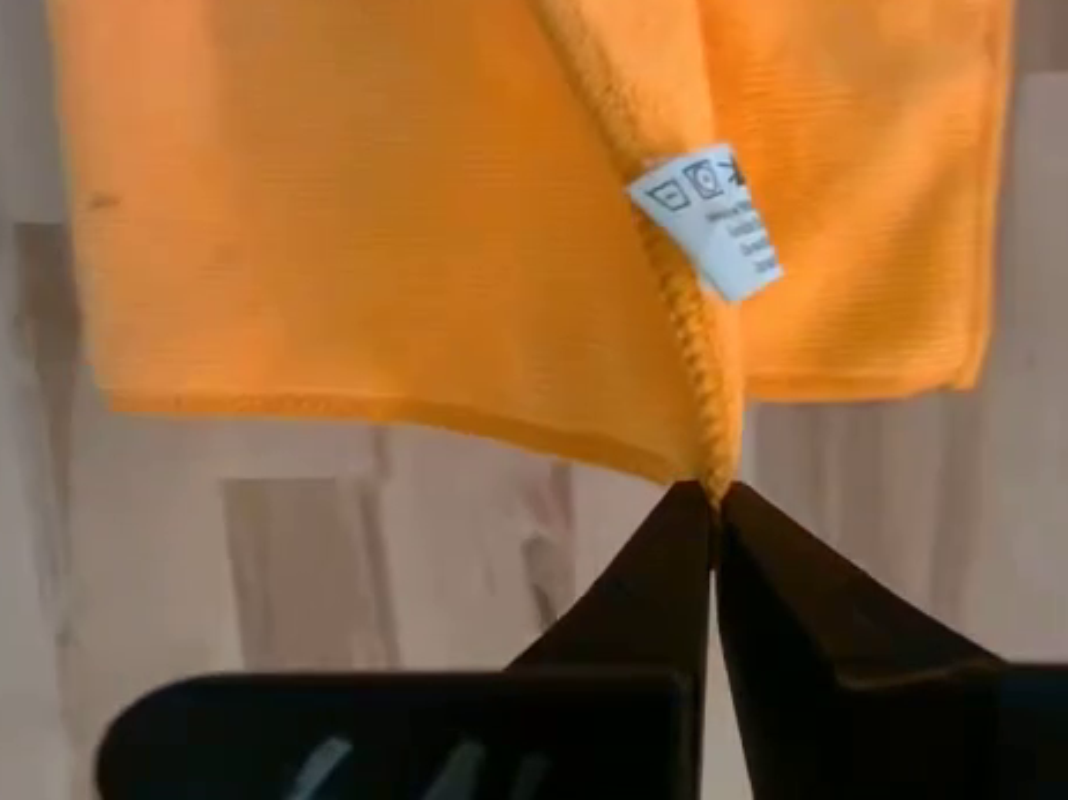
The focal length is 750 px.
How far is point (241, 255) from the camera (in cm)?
16.4
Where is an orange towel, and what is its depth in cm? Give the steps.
Position in the image: (371, 253)
Edges: (75, 226), (990, 226)
Size in the image = 990 - 75 = 915 px
Physical size: about 20.1 cm
Distance = focal length * physical size / size in the image = 750 * 20.1 / 915 = 16.5 cm
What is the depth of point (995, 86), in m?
0.162
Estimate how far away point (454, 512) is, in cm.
18.5
